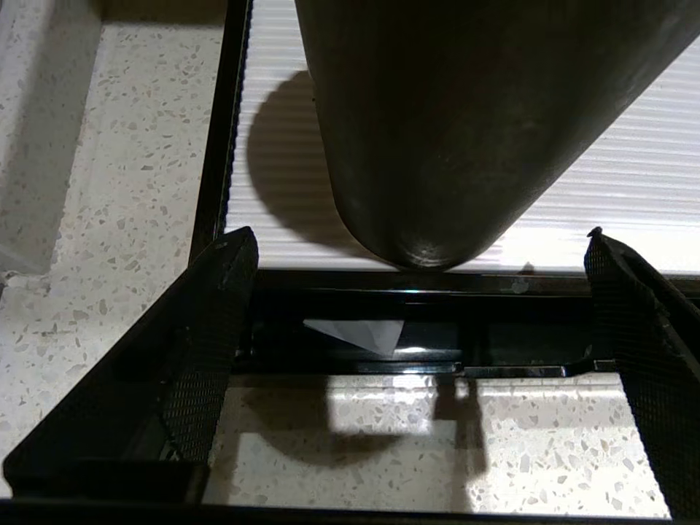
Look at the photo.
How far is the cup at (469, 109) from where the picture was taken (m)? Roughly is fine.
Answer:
The cup at (469, 109) sits about 0.07 m away.
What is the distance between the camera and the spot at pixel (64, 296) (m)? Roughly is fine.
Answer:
The depth is 0.22 m.
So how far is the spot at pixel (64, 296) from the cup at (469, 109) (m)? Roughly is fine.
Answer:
Looks like 0.21 m.
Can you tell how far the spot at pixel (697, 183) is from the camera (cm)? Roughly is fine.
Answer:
Its depth is about 17 cm.
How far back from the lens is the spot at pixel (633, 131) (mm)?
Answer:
I'd say 174 mm.
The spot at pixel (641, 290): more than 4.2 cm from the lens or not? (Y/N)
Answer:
Y.
